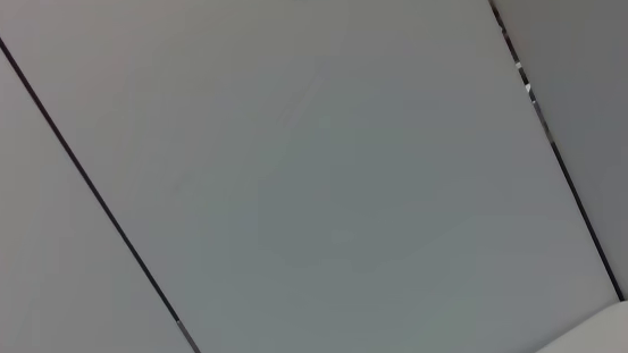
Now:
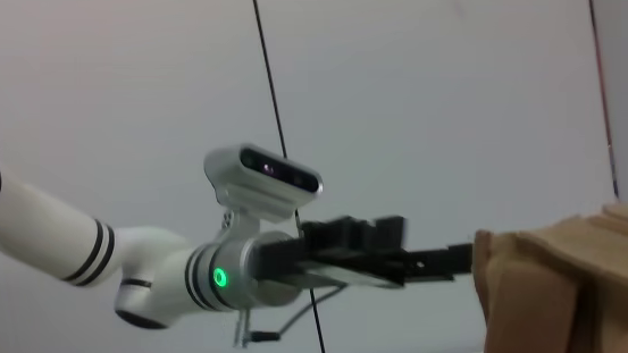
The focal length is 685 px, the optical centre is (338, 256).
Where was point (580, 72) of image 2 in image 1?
[469, 20]
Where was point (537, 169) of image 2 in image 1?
[454, 159]
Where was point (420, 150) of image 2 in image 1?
[303, 185]
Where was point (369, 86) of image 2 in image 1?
[210, 129]
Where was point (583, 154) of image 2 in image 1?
[503, 122]
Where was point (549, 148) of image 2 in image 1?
[460, 128]
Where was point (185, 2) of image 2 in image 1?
out of view
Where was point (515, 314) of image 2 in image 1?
out of view
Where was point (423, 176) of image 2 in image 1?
[317, 216]
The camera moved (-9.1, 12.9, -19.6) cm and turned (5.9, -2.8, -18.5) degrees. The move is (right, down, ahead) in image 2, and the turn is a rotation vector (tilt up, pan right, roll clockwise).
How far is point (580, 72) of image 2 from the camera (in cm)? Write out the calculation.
Same point in image 1: (469, 20)
Lens distortion: small
Corrected for the turn = (469, 20) rotated by (-5.9, 2.8, 18.5) degrees = (556, 150)
Shift in y = 150 - 72 = 78 px
Pixels from centre = 150 - 256 = -106 px
Depth = (focal length * move down - pixels from centre * move ahead) / shift = (685 * 12.9 - (-106) * (-19.6)) / 78 = (8836.5 - 2077.6) / 78 = 6758.9 / 78 = 86.7 cm
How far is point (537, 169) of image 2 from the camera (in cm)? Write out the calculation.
Same point in image 1: (454, 159)
Lens distortion: small
Corrected for the turn = (454, 159) rotated by (-5.9, 2.8, 18.5) degrees = (501, 276)
Shift in y = 276 - 169 = 107 px
Pixels from centre = 276 - 256 = 20 px
Depth = (focal length * move down - pixels from centre * move ahead) / shift = (685 * 12.9 - 20 * (-19.6)) / 107 = (8836.5 - (-392)) / 107 = 9228.5 / 107 = 86.2 cm
